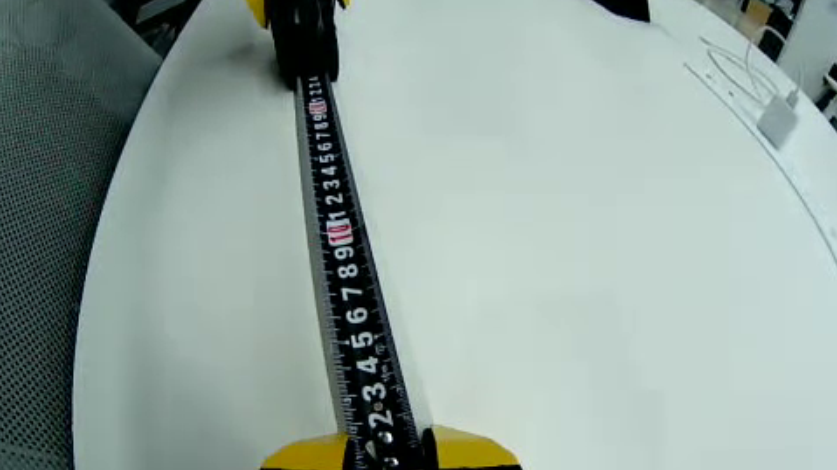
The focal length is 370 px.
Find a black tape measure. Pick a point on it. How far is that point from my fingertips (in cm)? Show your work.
Where the fingertips would meet: at (390, 429), depth ~ 12.5 cm
Black tape measure: at (362, 364), depth ~ 13.3 cm
Ahead = object depth - fingertip depth = 13.3 - 12.5 = 0.8 cm
Right of the fingertips ~ -1.0 cm
Down from the fingertips ~ -2.4 cm
Total distance = sqrt(ahead**2 + right**2 + down**2) = sqrt(0.8**2 + (-1.0)**2 + (-2.4)**2) = 2.7 cm
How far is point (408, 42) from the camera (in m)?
0.27
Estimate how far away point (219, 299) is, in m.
0.16
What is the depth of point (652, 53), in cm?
28.2
